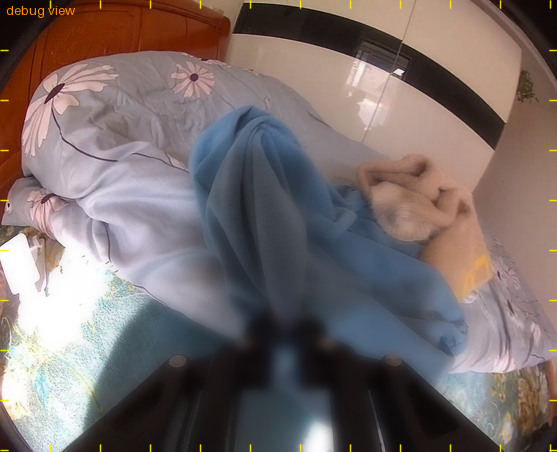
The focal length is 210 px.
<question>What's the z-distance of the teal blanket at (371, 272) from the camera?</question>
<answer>~208 mm.</answer>
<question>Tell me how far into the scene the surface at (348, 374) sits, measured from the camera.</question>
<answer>~60 mm.</answer>
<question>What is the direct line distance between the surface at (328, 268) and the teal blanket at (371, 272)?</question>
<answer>~58 mm.</answer>
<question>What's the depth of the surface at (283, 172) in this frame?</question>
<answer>~157 mm.</answer>
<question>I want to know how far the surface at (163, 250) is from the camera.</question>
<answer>~177 mm.</answer>
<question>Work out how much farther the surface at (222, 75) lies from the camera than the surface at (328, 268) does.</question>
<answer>~297 mm.</answer>
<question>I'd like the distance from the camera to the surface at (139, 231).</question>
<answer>~177 mm.</answer>
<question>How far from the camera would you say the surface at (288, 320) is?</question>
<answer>~98 mm.</answer>
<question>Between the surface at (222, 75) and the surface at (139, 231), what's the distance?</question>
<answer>~587 mm.</answer>
